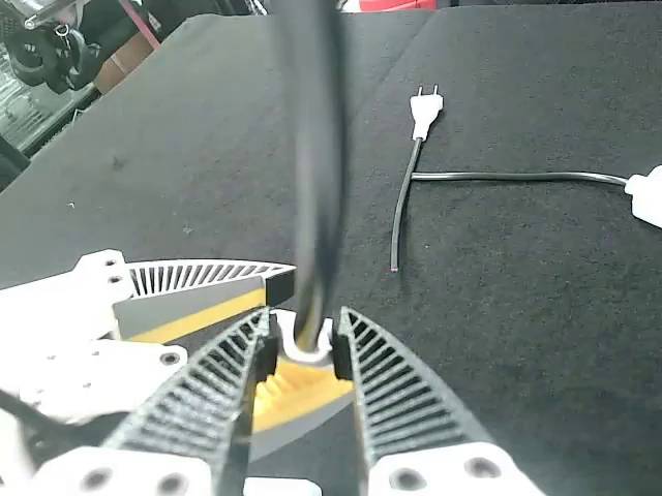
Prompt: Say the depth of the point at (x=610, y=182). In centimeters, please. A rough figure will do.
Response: 26 centimeters

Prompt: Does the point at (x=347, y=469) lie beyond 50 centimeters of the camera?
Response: No

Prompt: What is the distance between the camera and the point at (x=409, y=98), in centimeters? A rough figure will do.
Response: 36 centimeters

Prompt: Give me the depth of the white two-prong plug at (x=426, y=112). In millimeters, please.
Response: 338 millimeters

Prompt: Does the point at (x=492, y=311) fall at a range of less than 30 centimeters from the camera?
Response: Yes

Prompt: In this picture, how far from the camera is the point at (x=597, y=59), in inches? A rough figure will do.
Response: 12 inches

